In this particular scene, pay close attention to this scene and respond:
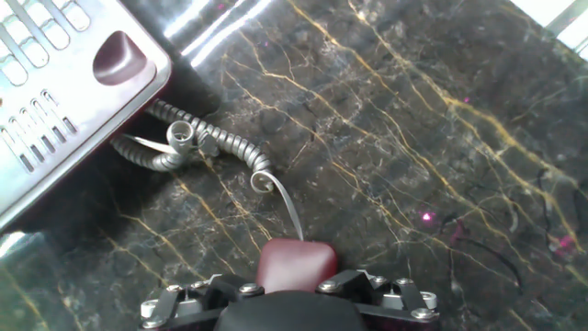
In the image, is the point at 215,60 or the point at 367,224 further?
the point at 215,60

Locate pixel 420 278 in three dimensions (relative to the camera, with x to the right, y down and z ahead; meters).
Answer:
(0.074, 0.070, 0.251)

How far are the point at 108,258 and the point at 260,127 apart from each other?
14.4 cm

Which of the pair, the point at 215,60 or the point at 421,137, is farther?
the point at 215,60

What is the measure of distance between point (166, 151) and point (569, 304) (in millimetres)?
252

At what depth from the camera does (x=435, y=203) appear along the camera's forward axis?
25.5cm

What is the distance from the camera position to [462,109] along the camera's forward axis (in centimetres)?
25.9

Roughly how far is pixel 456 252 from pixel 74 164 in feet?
0.785

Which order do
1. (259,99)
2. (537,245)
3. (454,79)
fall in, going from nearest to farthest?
(537,245) < (454,79) < (259,99)

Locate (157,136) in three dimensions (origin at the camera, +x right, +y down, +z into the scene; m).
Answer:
(-0.100, -0.018, 0.299)

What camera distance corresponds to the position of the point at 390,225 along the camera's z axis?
25.9 centimetres

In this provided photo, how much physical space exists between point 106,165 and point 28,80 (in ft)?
0.244

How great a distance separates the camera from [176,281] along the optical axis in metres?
0.284

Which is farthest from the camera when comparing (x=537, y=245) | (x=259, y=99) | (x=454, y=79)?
(x=259, y=99)

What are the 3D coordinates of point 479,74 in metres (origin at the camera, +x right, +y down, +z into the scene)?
(0.114, -0.054, 0.260)

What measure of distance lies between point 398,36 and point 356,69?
0.034 meters

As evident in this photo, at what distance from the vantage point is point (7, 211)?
25.7 cm

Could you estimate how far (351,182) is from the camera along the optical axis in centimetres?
26.7

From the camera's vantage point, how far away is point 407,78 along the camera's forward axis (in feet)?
0.882

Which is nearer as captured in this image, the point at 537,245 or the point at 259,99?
the point at 537,245

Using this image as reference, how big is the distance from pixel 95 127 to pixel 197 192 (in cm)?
7.7

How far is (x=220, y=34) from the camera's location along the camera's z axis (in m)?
0.301

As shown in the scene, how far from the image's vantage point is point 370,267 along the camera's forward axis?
0.258 m
